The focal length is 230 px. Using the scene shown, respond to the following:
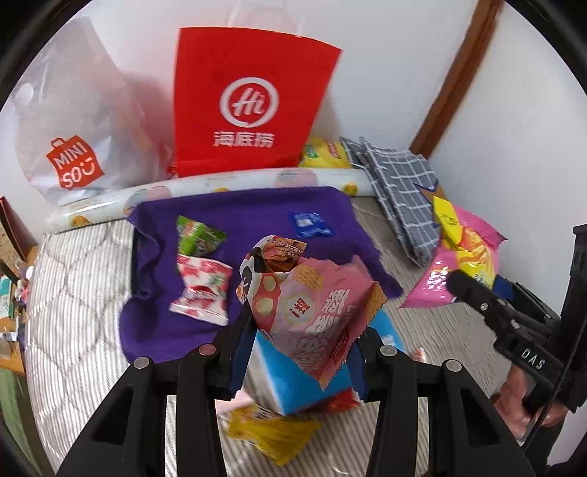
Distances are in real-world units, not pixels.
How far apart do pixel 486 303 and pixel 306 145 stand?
0.428m

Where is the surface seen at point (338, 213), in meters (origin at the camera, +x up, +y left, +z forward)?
(0.062, -0.069, 0.378)

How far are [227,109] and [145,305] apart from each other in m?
0.282

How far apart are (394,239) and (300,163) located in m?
0.238

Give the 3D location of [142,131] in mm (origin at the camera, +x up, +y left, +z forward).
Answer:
(181, 238, 252)

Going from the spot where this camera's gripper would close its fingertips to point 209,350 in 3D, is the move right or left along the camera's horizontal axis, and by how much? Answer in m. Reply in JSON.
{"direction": "left", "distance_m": 0.032}

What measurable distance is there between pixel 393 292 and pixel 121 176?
457 millimetres

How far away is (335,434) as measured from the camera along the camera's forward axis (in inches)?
7.56

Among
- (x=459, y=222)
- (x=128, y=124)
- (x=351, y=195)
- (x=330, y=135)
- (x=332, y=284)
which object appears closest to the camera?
(x=332, y=284)

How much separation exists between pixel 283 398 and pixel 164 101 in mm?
478

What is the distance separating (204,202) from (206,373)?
0.953 ft

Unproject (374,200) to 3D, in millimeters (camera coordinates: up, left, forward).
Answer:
(111, -171, 479)

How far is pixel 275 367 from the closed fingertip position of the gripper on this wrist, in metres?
0.086

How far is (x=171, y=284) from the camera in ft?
0.811

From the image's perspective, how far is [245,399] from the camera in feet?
0.590

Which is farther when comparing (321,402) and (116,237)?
(116,237)

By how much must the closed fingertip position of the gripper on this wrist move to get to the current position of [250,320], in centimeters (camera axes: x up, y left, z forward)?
(0.3, 2.1, -3.2)

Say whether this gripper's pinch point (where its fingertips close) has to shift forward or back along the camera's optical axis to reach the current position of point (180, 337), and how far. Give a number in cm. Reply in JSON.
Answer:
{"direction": "forward", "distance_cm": 5.9}

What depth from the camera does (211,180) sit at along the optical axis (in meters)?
0.311

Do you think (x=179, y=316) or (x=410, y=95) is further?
(x=410, y=95)

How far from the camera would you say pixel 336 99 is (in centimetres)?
43.2

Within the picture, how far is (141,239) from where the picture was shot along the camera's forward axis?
24.8 centimetres

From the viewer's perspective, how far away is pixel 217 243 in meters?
0.293

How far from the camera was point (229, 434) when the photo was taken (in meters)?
0.134

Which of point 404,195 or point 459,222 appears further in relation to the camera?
point 404,195

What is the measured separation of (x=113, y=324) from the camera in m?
0.195

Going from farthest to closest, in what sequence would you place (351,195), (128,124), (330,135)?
1. (330,135)
2. (351,195)
3. (128,124)
